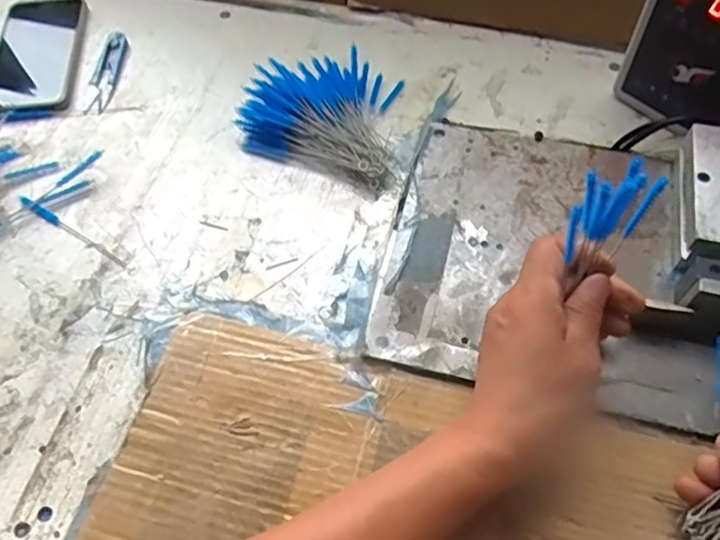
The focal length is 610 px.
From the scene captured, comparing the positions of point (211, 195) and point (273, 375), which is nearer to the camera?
point (273, 375)

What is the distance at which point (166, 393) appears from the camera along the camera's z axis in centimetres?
40.5

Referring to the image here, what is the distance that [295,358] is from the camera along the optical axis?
417 mm

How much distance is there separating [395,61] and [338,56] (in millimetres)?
61

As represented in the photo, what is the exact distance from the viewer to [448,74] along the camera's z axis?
0.579 meters

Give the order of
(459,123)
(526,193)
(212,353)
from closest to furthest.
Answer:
1. (212,353)
2. (526,193)
3. (459,123)

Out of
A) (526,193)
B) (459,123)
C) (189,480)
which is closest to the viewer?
(189,480)

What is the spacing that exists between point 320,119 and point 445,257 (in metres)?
0.172

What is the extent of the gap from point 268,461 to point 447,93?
14.24 inches

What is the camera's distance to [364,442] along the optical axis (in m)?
0.386

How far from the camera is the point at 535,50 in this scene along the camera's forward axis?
592mm

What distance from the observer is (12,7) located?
2.107ft

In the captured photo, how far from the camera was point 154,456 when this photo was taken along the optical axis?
38.5 centimetres

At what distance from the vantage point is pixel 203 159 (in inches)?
20.77

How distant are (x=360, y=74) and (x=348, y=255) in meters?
0.195

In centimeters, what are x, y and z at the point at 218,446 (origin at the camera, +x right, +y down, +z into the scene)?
(-9.0, 11.2, 38.6)

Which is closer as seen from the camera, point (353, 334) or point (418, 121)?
point (353, 334)

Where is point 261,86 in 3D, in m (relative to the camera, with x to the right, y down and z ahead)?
(-0.086, -0.161, 0.532)

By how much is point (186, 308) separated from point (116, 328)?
0.170ft

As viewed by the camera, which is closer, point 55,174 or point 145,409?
point 145,409

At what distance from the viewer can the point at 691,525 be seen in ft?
1.112

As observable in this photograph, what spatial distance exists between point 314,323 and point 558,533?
205 millimetres

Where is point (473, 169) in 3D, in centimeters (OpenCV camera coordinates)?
(9.2, -8.2, 49.6)
